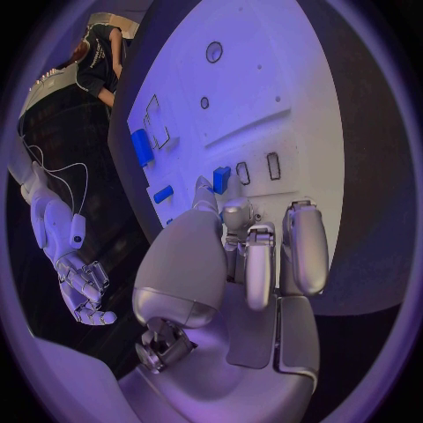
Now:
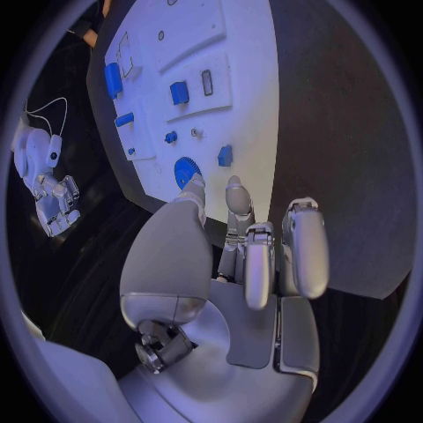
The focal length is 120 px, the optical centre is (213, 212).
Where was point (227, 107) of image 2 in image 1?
[296, 192]
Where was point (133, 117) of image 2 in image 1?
[172, 192]
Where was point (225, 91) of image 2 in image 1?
[294, 175]
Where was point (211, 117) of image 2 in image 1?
[276, 201]
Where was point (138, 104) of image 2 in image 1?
[178, 178]
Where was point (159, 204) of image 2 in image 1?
hidden
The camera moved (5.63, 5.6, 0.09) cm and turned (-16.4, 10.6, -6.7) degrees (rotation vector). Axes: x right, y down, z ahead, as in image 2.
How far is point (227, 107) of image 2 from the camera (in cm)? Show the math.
Match in image 1: (296, 192)
Lens distortion: too large to triangulate
Depth ≈ 12.1 cm
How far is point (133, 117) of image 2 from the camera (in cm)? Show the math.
Match in image 1: (172, 192)
Lens distortion: too large to triangulate
Depth ≈ 18.6 cm
